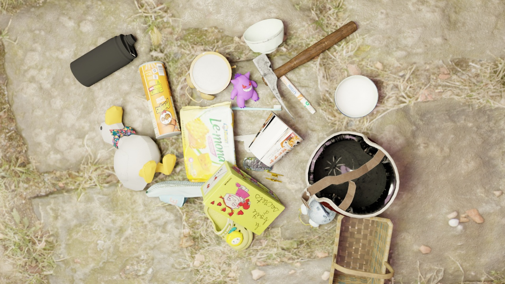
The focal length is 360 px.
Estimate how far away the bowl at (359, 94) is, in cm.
102.0
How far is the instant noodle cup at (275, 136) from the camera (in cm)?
102.9
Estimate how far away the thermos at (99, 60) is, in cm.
108.1
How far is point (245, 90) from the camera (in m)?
1.023
